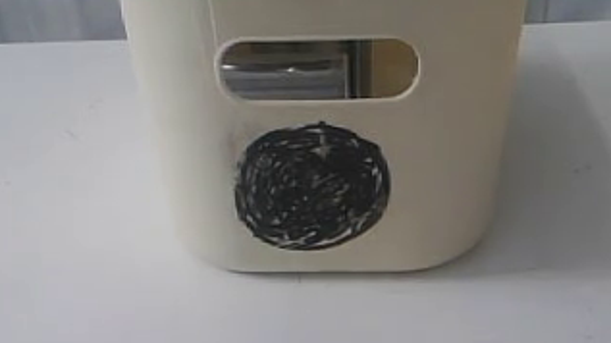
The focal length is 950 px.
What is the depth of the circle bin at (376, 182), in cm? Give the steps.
True size ~ 15.7 cm
Opposite edges: (137, 77), (513, 77)
Apparent size = 513 - 137 = 376 px
Depth = focal length * true size / apparent size = 950 * 15.7 / 376 = 39.7 cm
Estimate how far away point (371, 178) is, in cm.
40.4
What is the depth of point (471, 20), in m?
0.360
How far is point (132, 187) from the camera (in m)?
0.522
